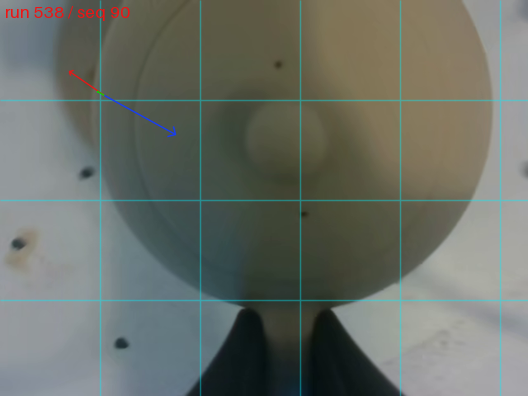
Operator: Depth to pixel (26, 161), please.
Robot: 26.4 centimeters
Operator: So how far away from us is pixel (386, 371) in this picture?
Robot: 28.0 centimeters
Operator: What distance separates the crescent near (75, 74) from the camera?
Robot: 25.2 centimeters
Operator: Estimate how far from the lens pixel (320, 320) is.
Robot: 11.1 centimeters
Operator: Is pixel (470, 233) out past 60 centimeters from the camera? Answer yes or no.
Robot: No
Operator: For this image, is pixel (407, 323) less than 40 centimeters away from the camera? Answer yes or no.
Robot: Yes
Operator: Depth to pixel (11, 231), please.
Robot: 27.2 centimeters
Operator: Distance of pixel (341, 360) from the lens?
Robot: 9.3 centimeters
